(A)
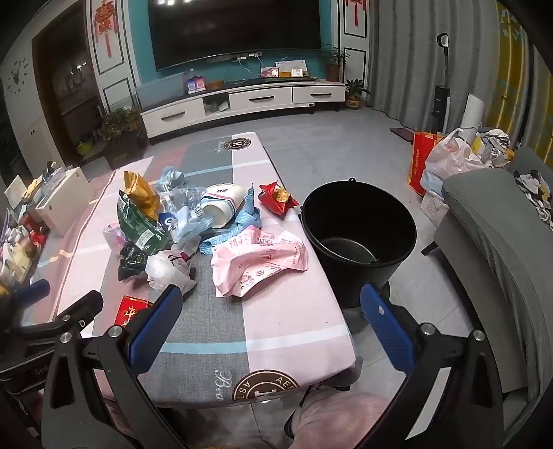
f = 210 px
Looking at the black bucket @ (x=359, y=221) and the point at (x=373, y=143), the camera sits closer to the black bucket @ (x=359, y=221).
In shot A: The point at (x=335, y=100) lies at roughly 190.9 cm from the camera.
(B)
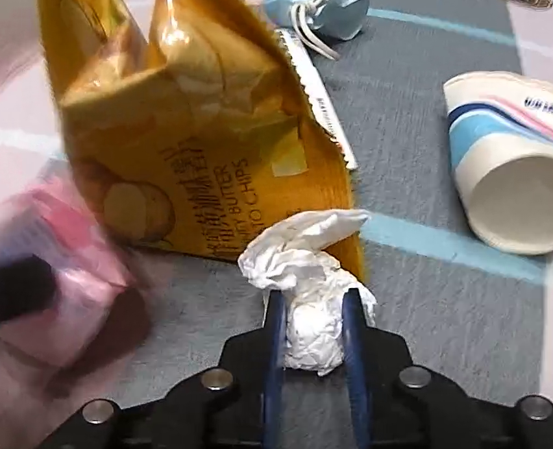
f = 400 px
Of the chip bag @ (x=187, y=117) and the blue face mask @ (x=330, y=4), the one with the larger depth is the blue face mask.
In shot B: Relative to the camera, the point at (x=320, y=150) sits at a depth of 12.4 cm.
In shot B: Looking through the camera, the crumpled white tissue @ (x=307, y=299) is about 12.5 cm away.
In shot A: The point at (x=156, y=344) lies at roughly 7.2 cm from the camera.
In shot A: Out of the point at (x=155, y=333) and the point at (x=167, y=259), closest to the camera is the point at (x=155, y=333).
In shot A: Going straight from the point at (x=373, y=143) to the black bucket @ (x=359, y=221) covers 133.1 cm.
